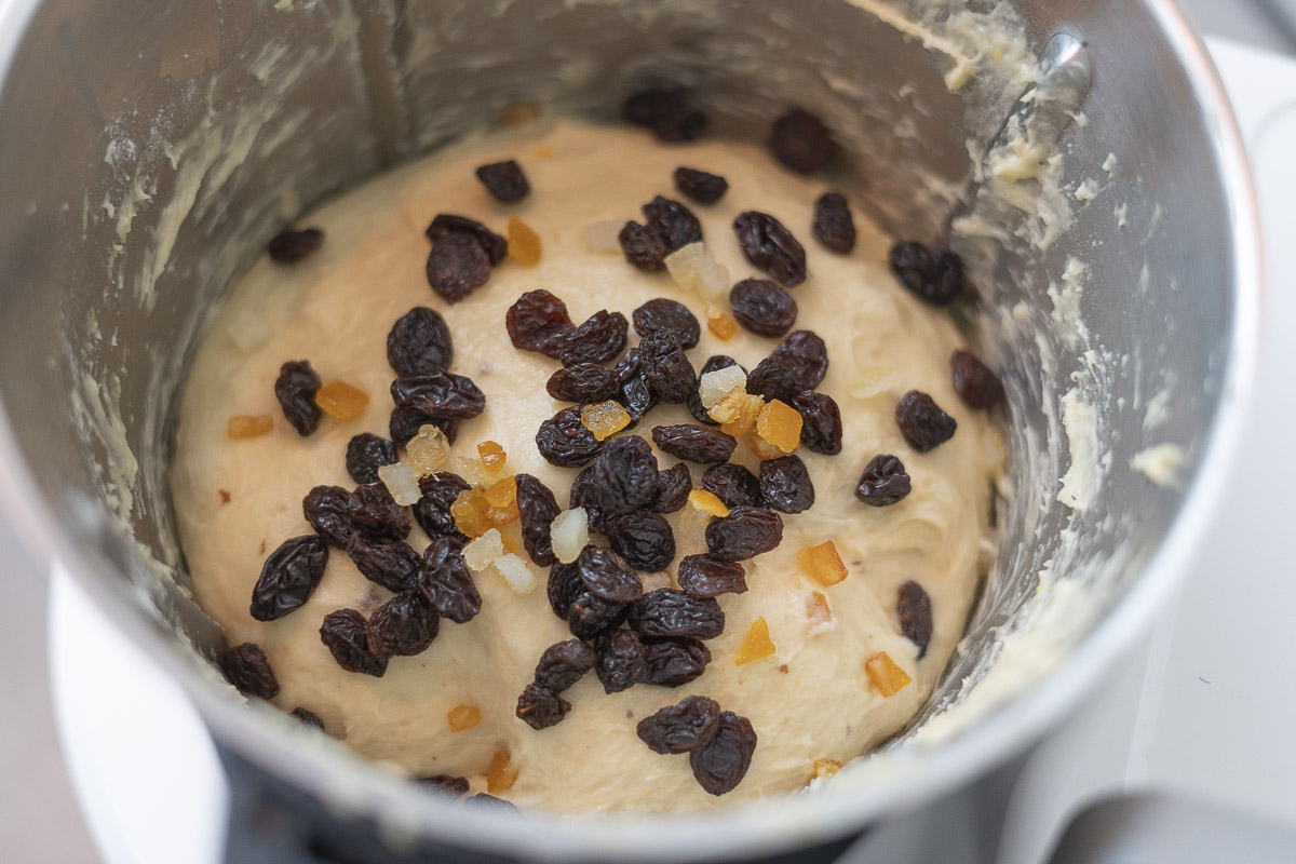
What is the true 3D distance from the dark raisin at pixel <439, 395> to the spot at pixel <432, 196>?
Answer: 4.7 cm
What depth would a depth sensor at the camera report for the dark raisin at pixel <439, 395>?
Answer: 21.8 cm
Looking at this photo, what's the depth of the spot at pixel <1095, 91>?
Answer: 20.4 cm
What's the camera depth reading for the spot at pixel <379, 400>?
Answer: 22.6 cm
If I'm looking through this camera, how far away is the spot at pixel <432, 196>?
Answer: 24.6 cm
